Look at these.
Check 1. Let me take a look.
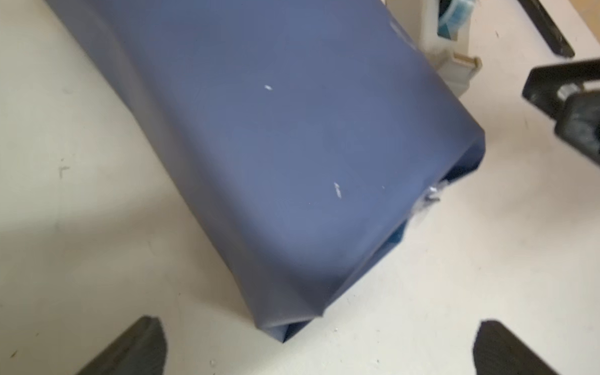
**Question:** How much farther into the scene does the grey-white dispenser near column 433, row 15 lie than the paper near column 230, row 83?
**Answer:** roughly 5 inches

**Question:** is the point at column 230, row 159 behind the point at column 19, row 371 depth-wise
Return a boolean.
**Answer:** false

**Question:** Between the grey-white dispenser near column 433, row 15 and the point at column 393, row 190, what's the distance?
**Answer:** roughly 8 inches

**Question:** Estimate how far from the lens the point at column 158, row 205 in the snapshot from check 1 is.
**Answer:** roughly 7 inches

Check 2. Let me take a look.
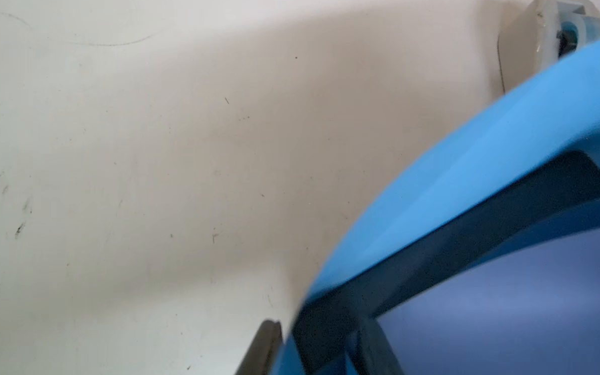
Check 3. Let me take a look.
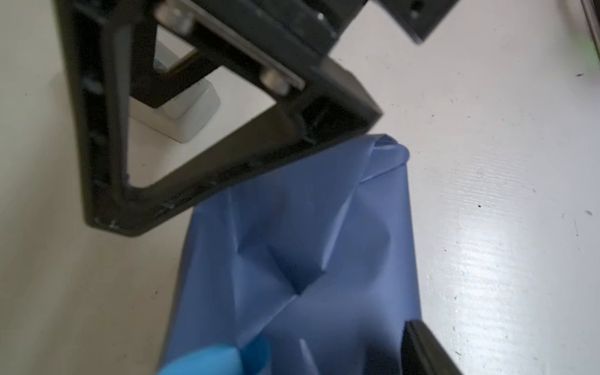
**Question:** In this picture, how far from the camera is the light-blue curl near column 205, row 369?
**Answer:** roughly 3 inches

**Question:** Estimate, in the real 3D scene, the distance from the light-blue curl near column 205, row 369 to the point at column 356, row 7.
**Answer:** roughly 3 inches

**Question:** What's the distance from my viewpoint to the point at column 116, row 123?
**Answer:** roughly 3 inches

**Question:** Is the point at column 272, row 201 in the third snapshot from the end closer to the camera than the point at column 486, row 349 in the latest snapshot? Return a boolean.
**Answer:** true

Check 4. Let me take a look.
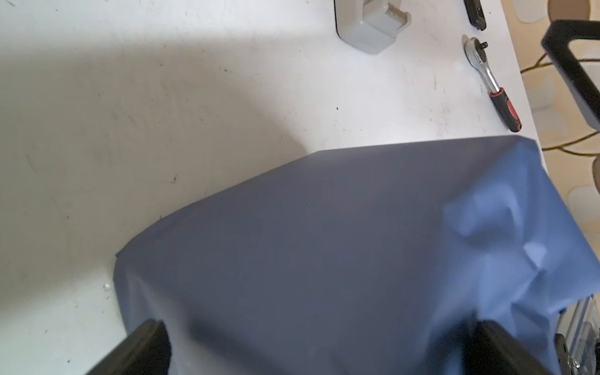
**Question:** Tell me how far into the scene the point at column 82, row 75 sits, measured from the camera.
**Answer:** roughly 6 inches

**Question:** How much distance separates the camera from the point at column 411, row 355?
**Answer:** roughly 3 inches

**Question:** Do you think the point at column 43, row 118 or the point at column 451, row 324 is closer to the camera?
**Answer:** the point at column 451, row 324

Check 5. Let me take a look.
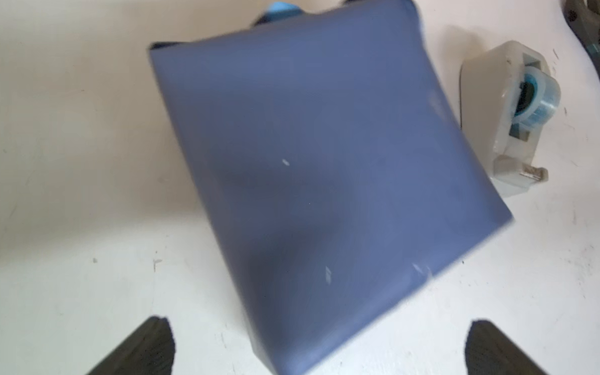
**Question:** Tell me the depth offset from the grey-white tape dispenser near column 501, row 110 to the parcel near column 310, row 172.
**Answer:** roughly -4 inches

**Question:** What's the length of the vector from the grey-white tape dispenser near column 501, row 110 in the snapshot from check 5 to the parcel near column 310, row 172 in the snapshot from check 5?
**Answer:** roughly 8 inches

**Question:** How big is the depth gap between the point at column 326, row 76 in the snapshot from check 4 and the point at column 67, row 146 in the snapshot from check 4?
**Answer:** roughly 4 inches

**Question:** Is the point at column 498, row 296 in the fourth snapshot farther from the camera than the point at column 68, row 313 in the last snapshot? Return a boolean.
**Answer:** false

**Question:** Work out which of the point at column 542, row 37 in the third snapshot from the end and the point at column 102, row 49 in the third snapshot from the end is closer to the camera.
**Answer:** the point at column 102, row 49 in the third snapshot from the end

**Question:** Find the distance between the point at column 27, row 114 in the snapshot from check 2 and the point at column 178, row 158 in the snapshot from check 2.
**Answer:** roughly 5 inches

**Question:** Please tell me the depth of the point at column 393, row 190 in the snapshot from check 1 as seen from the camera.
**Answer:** roughly 5 inches

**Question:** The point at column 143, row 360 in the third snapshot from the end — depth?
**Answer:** roughly 9 inches

